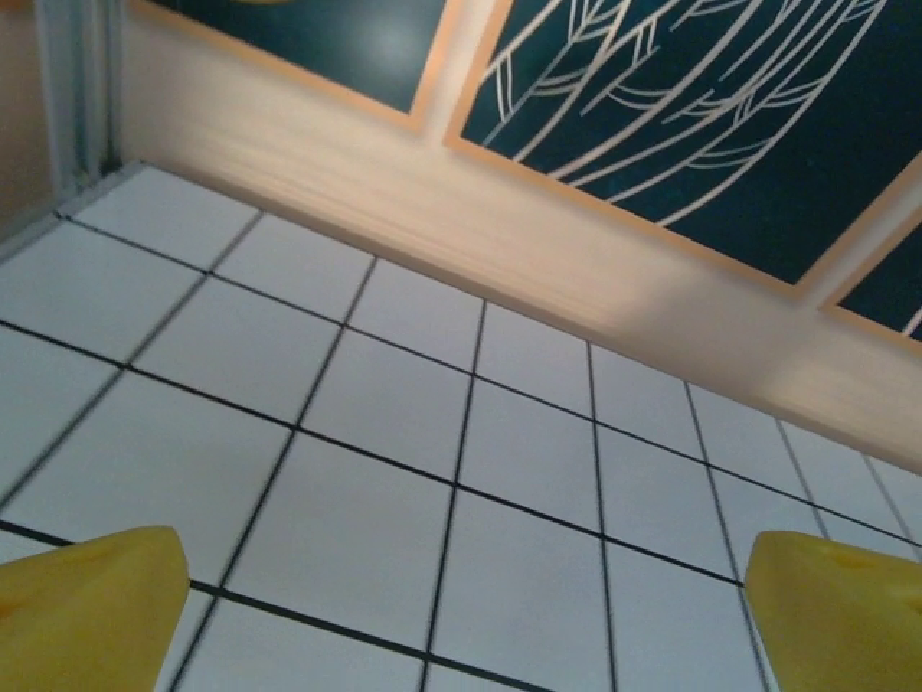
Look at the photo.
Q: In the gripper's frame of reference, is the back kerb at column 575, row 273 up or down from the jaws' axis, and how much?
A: The gripper's vertical error to the back kerb at column 575, row 273, expressed in its own frame, is 8.9 cm down.
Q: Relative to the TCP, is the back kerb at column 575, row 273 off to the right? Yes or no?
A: yes
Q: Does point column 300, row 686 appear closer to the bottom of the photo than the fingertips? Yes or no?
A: Yes.
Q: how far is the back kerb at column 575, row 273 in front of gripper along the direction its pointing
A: In the gripper's forward direction, the gap from the tips to the back kerb at column 575, row 273 measures 40.6 cm.
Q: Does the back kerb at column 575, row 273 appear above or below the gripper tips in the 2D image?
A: In the 2D image, the back kerb at column 575, row 273 is above the gripper tips.
